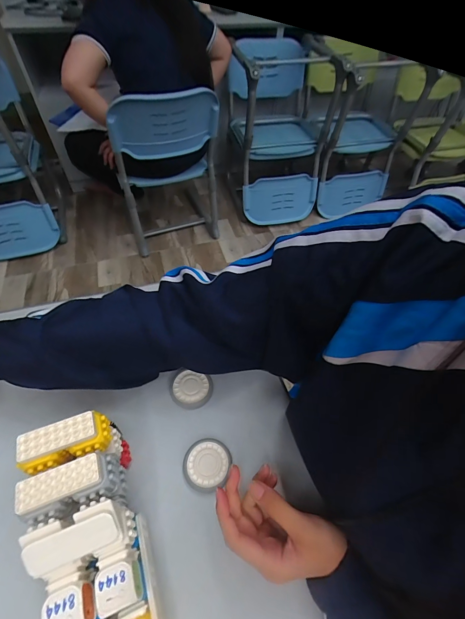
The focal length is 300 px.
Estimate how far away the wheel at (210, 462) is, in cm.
37.1
